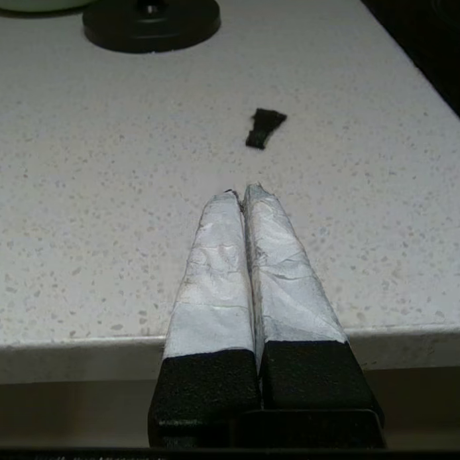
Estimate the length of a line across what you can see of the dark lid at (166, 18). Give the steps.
True size ≈ 13.1 cm
Edges: (83, 24), (218, 15)
Size in pixels = √((218 − 83)² + (24 − 15)²) = 135 px
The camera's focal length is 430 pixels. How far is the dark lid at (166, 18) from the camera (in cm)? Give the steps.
Distance from the camera = focal length × true size ÷ size in pixels = 430 × 13.1 ÷ 135 = 41.7 cm
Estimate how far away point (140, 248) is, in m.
0.23
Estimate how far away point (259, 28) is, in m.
0.43
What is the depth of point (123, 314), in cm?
20.4
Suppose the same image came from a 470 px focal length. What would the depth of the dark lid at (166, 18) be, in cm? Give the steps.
Distance from the camera = focal length × true size ÷ size in pixels = 470 × 13.1 ÷ 135 = 45.6 cm
